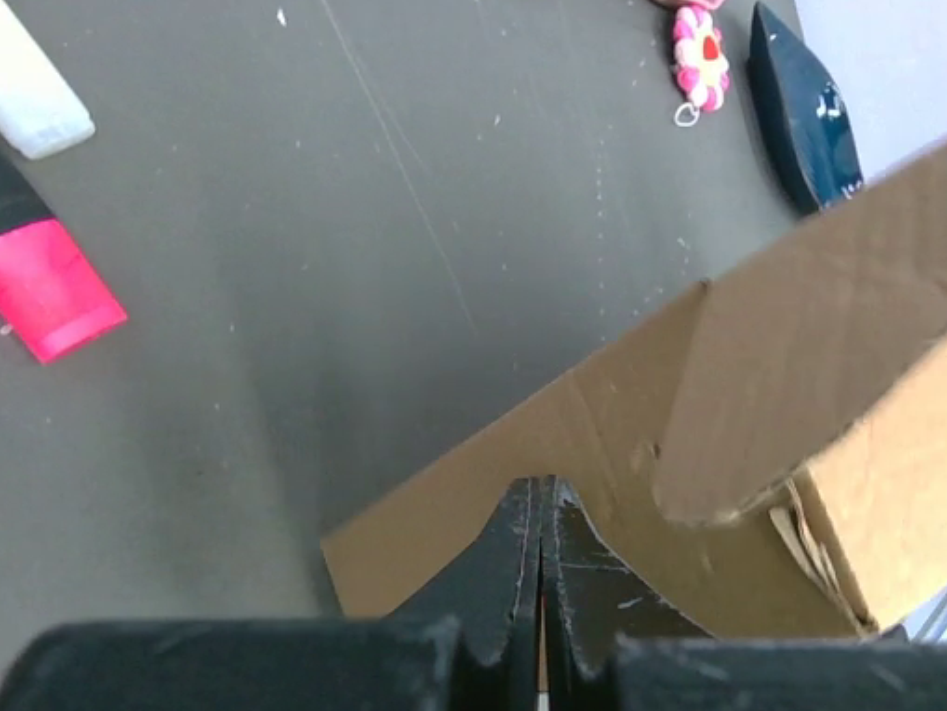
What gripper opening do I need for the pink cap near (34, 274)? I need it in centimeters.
2.5 centimetres
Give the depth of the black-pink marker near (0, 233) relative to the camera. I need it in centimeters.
18.7 centimetres
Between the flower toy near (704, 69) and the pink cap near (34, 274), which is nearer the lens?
The pink cap
